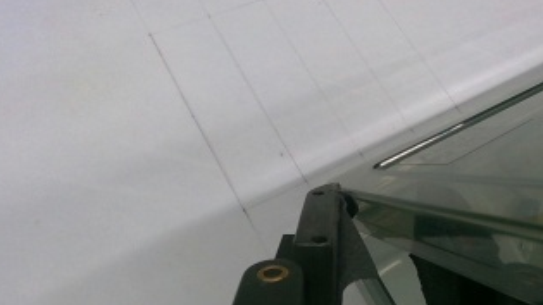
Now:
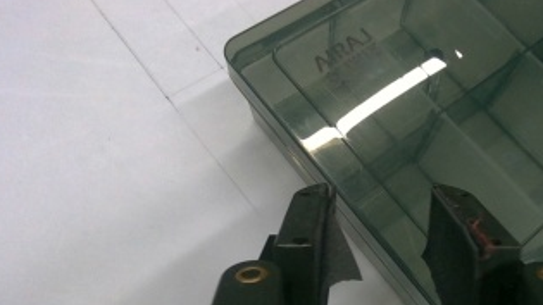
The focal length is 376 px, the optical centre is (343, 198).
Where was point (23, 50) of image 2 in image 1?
[94, 131]
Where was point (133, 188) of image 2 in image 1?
out of view
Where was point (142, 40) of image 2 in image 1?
[222, 135]
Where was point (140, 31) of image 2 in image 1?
[221, 124]
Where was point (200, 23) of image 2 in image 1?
[287, 123]
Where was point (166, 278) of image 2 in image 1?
out of view
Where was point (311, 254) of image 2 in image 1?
on the gripper
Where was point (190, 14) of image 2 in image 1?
[276, 111]
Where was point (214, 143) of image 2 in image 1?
hidden
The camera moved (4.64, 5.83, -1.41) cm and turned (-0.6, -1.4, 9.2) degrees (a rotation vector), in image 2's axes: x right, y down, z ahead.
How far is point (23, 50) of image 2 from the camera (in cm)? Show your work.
In image 1: (94, 131)
Lens distortion: small
Without the rotation = (94, 131) rotated by (0.6, 1.4, -9.2) degrees = (99, 167)
Disparity in y = 167 - 50 = 117 px
Pixels from centre = 167 - 198 = -31 px
Depth = (focal length · move down - pixels from centre · move ahead) / disparity = (376 · 5.83 - (-31) · (-1.41)) / 117 = (2192.08 - 43.71) / 117 = 2148.37 / 117 = 18.4 cm
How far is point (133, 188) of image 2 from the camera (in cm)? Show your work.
In image 1: out of view, so can't triangulate
Depth by eye ≈ 16.3 cm
